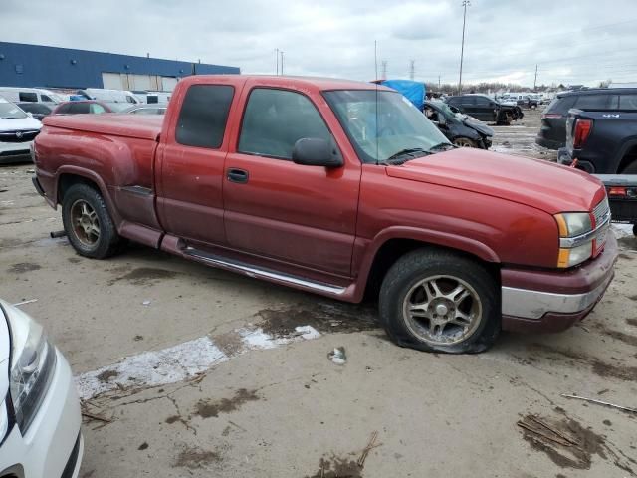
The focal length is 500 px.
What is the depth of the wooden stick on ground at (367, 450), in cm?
255.9
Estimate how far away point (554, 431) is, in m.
2.70
